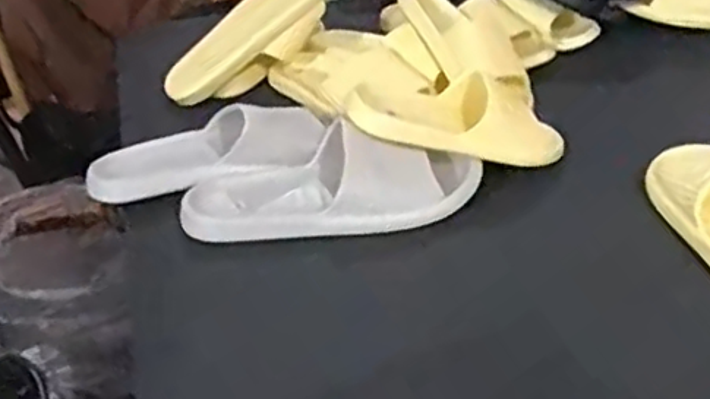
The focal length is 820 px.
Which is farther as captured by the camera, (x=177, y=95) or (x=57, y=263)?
(x=57, y=263)

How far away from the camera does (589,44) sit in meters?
1.133

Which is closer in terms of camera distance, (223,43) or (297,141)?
(297,141)

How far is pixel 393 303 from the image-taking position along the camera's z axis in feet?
2.627

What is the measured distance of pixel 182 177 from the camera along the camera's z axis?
822mm

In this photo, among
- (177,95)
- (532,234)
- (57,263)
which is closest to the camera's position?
(532,234)

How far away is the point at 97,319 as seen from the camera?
103.4cm

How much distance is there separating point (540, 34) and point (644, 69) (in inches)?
5.80

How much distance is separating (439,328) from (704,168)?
289mm

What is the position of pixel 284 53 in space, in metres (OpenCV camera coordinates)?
(-0.091, -0.190, 1.061)

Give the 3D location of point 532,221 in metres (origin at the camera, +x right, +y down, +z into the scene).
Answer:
(0.170, 0.021, 0.787)

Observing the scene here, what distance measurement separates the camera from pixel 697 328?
0.716 m

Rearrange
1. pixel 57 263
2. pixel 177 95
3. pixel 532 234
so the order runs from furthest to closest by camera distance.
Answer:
pixel 57 263 > pixel 177 95 > pixel 532 234

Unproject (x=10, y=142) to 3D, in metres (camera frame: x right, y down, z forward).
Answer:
(-0.803, -0.133, 1.910)

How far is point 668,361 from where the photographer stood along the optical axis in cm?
72.4

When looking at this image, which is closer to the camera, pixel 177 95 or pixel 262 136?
pixel 262 136

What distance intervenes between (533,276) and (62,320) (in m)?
0.594

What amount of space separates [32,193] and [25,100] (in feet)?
3.368

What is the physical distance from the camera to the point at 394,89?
3.080 ft

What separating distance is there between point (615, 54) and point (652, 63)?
0.050m

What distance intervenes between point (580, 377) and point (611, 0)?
24.61 inches

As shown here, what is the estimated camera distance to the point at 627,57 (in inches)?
44.20

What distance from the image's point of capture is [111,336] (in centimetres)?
106.4
